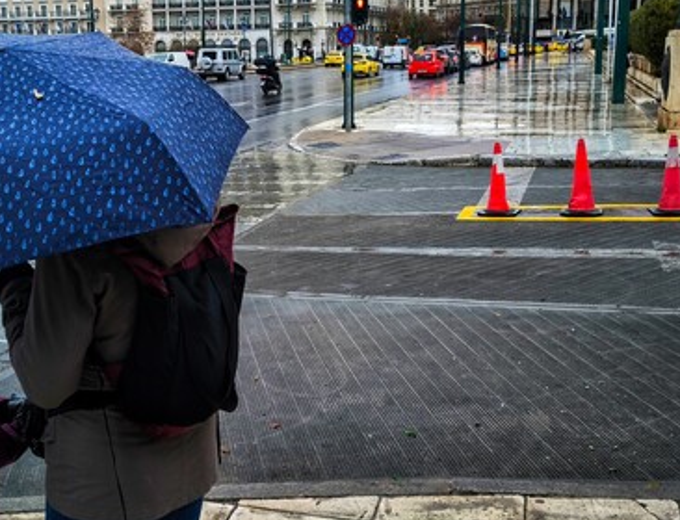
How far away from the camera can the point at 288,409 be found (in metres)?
4.70

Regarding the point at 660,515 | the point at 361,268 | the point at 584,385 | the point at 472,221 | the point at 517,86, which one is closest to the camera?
the point at 660,515

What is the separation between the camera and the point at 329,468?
13.3ft

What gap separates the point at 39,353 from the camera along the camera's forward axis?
186 cm

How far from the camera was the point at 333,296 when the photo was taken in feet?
22.6

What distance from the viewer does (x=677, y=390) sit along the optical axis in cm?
489

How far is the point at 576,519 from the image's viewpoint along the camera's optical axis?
3569 millimetres

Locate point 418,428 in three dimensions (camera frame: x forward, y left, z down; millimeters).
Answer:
(4458, -390, 837)

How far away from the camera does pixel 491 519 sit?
3.57m

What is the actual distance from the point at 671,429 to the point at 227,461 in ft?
7.07

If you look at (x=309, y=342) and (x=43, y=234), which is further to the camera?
(x=309, y=342)

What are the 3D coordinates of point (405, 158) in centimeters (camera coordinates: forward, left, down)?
(1474, -111, -171)

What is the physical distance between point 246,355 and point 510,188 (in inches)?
275

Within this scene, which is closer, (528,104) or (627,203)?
(627,203)

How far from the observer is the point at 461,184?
12.3m

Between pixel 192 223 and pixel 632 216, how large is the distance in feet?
28.1

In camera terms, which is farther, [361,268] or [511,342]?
[361,268]

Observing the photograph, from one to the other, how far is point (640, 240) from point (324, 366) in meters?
4.39

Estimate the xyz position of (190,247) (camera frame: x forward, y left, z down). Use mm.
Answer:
(1929, 334, -27)

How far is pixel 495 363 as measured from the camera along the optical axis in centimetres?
534

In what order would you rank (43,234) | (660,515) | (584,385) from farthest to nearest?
(584,385) > (660,515) > (43,234)

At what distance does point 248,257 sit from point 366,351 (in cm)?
299

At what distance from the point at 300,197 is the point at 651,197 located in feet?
14.3
